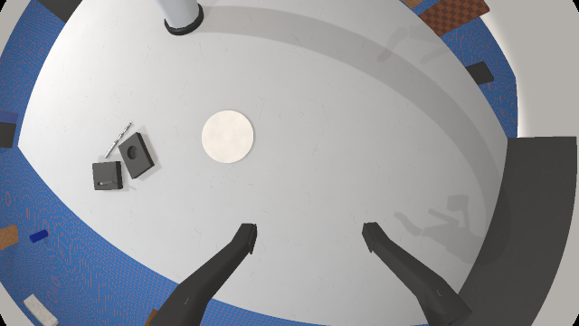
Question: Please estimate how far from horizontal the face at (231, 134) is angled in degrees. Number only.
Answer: 0

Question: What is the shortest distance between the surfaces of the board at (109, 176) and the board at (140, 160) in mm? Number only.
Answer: 19

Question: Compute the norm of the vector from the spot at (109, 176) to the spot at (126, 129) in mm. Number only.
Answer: 102

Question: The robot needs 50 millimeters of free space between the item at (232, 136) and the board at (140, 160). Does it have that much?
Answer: yes

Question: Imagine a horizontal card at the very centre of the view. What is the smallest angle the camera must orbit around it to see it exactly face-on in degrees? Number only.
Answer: 12

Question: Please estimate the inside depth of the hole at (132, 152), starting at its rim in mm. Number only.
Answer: 13

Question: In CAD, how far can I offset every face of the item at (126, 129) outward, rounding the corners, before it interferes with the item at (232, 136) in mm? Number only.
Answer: 160

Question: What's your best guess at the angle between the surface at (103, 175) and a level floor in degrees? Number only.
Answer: 0

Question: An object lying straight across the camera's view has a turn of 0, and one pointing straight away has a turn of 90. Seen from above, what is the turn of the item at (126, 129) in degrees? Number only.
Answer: 43

